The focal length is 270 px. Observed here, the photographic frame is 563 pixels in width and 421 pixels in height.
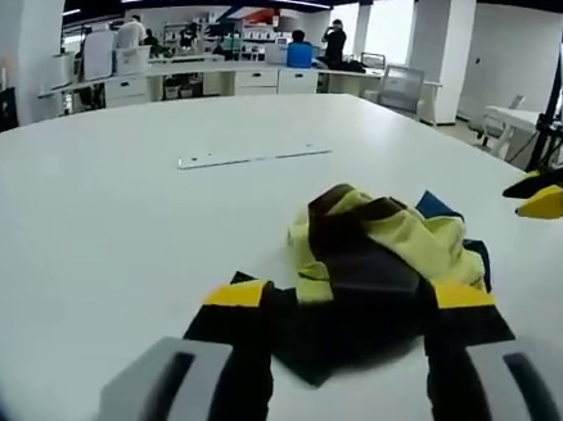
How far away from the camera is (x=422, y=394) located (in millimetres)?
144

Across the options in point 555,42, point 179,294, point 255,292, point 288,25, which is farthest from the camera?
point 288,25

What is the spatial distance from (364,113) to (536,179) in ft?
2.363

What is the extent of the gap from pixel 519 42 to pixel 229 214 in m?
5.494

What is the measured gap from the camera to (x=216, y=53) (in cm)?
494.7

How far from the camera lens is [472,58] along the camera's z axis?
363.7 centimetres

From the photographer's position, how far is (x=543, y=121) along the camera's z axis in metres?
0.523

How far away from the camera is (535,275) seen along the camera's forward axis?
0.214 meters

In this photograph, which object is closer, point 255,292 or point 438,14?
point 255,292

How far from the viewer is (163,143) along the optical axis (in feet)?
1.768

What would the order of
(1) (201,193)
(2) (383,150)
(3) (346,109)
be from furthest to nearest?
(3) (346,109), (2) (383,150), (1) (201,193)

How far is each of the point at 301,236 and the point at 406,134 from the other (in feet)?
1.843

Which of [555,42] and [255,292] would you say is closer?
[255,292]

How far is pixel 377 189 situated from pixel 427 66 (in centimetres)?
446.2

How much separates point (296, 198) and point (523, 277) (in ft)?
1.042

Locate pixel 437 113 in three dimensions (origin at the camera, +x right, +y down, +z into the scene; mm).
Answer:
(2546, -1580, 3729)

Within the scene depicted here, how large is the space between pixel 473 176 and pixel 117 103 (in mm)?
2341

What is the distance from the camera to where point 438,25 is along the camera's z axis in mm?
3036

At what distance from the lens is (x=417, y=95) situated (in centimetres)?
236.4

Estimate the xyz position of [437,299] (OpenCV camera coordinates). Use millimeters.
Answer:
(57, 36, 87)

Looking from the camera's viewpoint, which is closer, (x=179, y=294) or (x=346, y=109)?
(x=179, y=294)

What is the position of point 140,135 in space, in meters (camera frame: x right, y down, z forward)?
(-0.351, -0.161, 0.578)

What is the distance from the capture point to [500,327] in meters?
0.063
